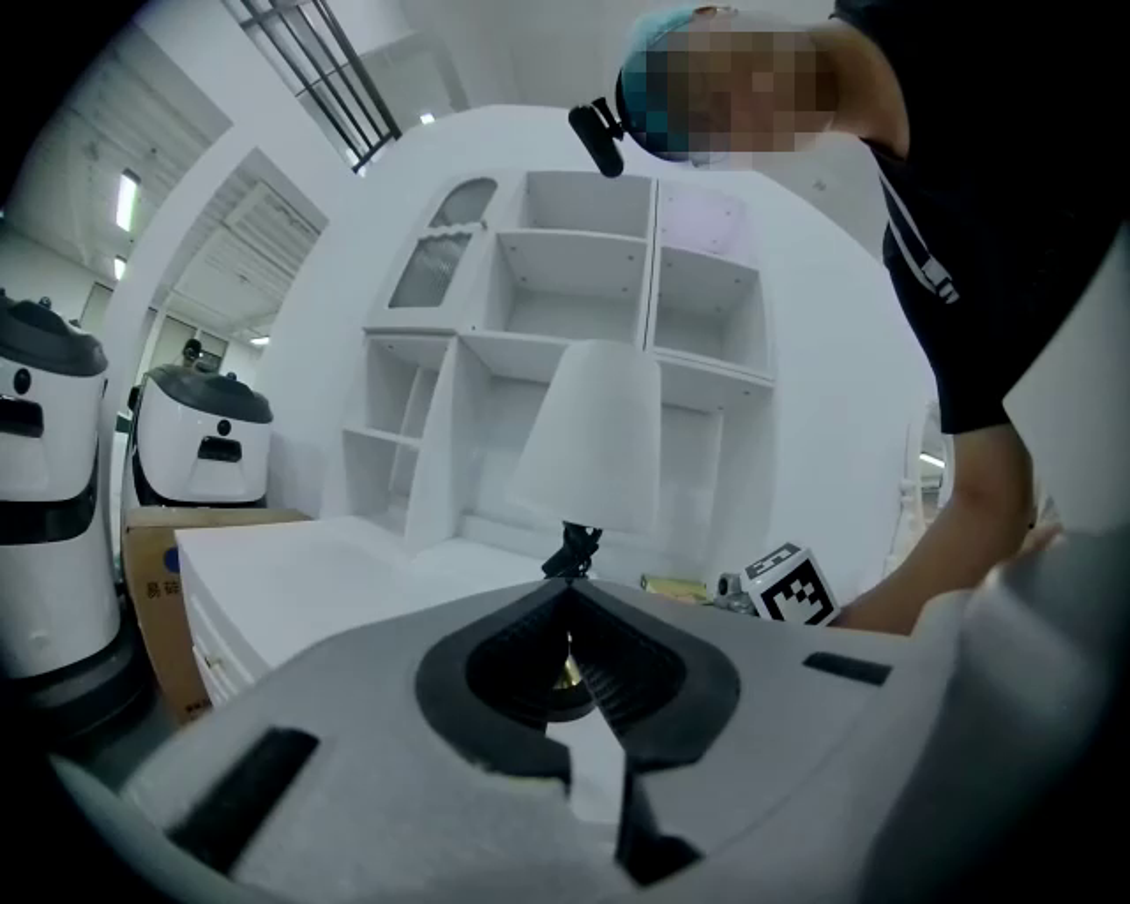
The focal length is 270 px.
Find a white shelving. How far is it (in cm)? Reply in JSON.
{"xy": [565, 265], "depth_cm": 65.2}
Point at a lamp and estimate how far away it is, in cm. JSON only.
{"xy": [592, 444], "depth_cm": 21.4}
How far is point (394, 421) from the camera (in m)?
0.717
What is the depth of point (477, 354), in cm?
62.6
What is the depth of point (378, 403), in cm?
64.0
